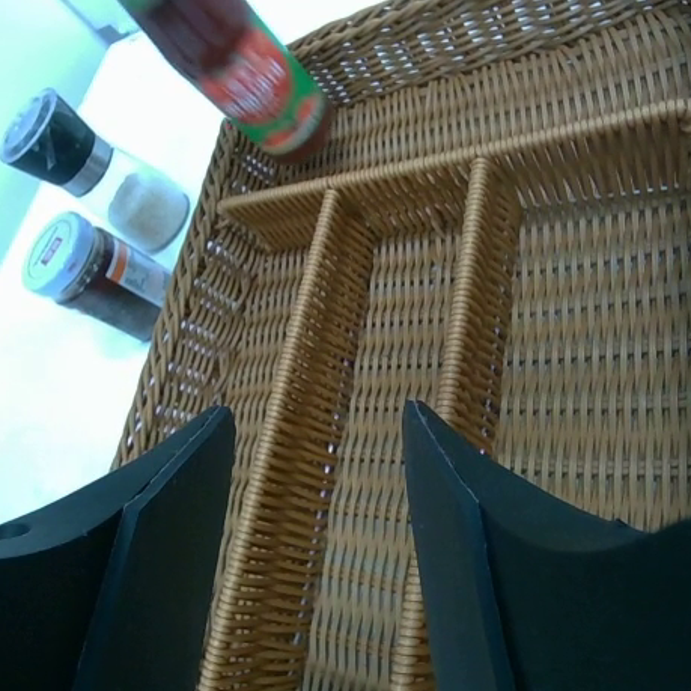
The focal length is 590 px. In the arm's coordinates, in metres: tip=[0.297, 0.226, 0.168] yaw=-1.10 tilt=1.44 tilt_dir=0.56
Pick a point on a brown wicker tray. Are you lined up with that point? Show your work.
Brown wicker tray: pixel (520, 244)
Where the gripper would land if lowered straight down: (504, 524)
Error right in the image: about 0.031 m
Error up in the image: about 0.131 m
Image right, in the arm's axes = (cos(yaw), sin(yaw)) = (cos(-1.10), sin(-1.10)) = (0.454, -0.891)
Image up, in the arm's axes = (-sin(yaw), cos(yaw)) = (0.891, 0.454)
Move = error right * image right + error up * image up = 0.031 * (0.454, -0.891) + 0.131 * (0.891, 0.454) = (0.131, 0.032) m
Target = tip + move = (0.297, 0.226) + (0.131, 0.032) = (0.428, 0.258) m
Length of the move = sqrt(0.131^2 + 0.032^2) = 0.135 m
Lined up (within 0.02 m)? 0.135 >= 0.02, so no
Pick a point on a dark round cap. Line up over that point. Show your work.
Dark round cap: pixel (48, 142)
Where the gripper would land if lowered straight down: (504, 524)
Error right in the image: about -0.235 m
Error up in the image: about 0.264 m
Image right, in the arm's axes = (cos(yaw), sin(yaw)) = (cos(-1.10), sin(-1.10)) = (0.454, -0.891)
Image up, in the arm's axes = (-sin(yaw), cos(yaw)) = (0.891, 0.454)
Move = error right * image right + error up * image up = -0.235 * (0.454, -0.891) + 0.264 * (0.891, 0.454) = (0.129, 0.329) m
Target = tip + move = (0.297, 0.226) + (0.129, 0.329) = (0.426, 0.555) m
Length of the move = sqrt(0.129^2 + 0.329^2) = 0.353 m
Lined up before moving (within 0.02 m)? 0.353 >= 0.02, so no
